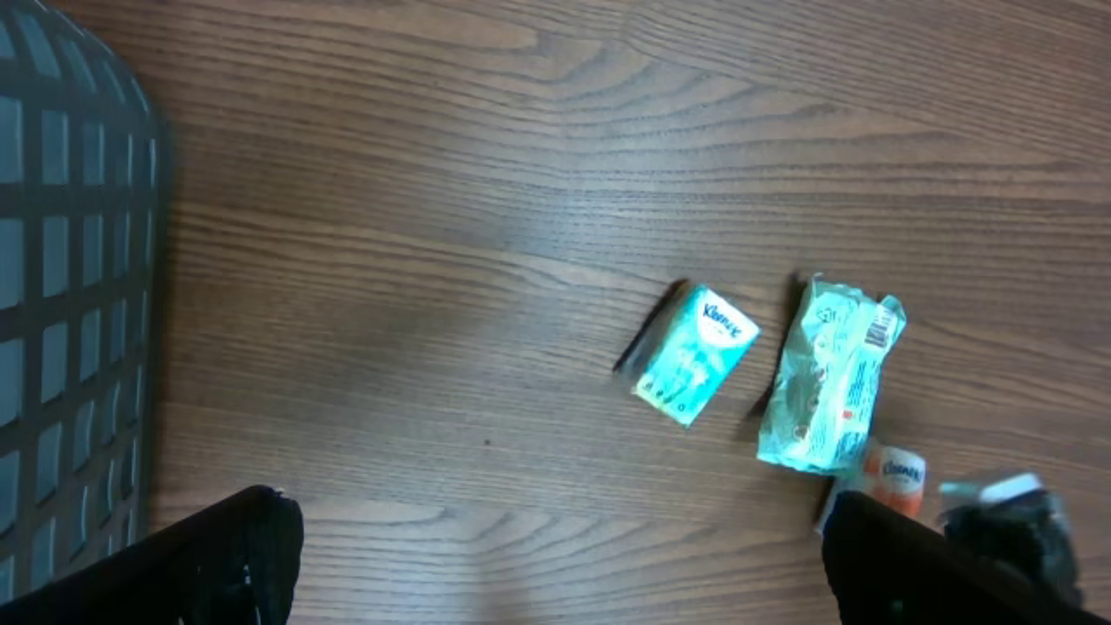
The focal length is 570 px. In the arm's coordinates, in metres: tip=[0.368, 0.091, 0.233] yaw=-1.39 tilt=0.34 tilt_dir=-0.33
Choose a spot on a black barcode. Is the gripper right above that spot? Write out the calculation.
Black barcode: pixel (877, 330)
Where the gripper would land: (486, 303)
Offset right in the picture ≈ 0.240 m
Offset up in the picture ≈ -0.016 m
Picture right, in the arm's axes = (cos(yaw), sin(yaw)) = (cos(-1.39), sin(-1.39)) = (0.180, -0.984)
Picture up, in the arm's axes = (-sin(yaw), cos(yaw)) = (0.984, 0.180)
Move = offset right × picture right + offset up × picture up = 0.240 × (0.180, -0.984) + (-0.016) × (0.984, 0.180) = (0.027, -0.239) m
Goal = tip + move = (0.368, 0.091) + (0.027, -0.239) = (0.395, -0.148) m
Length of the move = √(0.027² + (-0.239)²) = 0.241 m
Lined up (within 0.02 m)? 0.241 ≥ 0.02, so no
